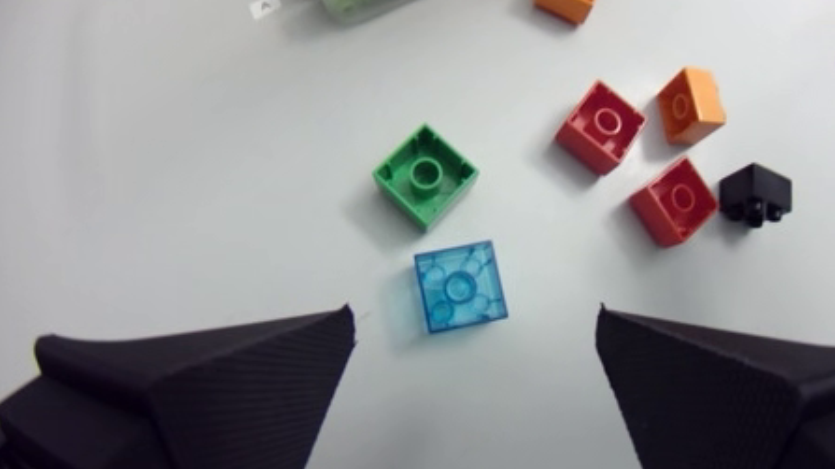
<question>How wide must the gripper open to fit around the translucent blue brick at (464, 303), in millimeters?</question>
<answer>32</answer>
